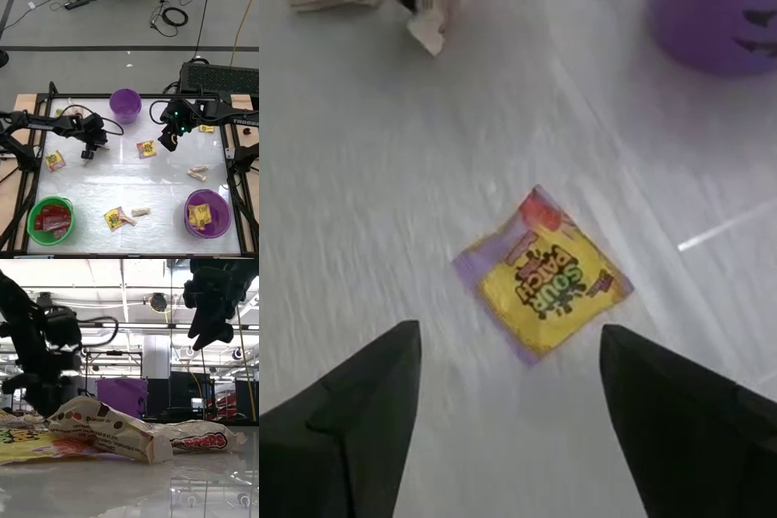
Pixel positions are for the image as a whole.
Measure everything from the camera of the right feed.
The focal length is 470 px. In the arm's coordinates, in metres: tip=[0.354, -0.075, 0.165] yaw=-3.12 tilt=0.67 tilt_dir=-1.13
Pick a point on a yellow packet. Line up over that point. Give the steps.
Yellow packet: at (550, 281)
Spot straight below the gripper: (581, 361)
Gap right in the picture ≈ -0.014 m
Gap up in the picture ≈ 0.044 m
Picture right, in the arm's axes = (cos(yaw), sin(yaw)) = (cos(-3.12), sin(-3.12)) = (-1.000, -0.022)
Picture up, in the arm's axes = (-sin(yaw), cos(yaw)) = (0.022, -1.000)
Move = gap right × picture right + gap up × picture up = -0.014 × (-1.000, -0.022) + 0.044 × (0.022, -1.000) = (0.015, -0.044) m
Target = tip + move = (0.354, -0.075) + (0.015, -0.044) = (0.369, -0.119) m
Distance to move = √(0.015² + (-0.044)²) = 0.046 m
Lined up before the move (within 0.02 m)? 0.046 ≥ 0.02, so no
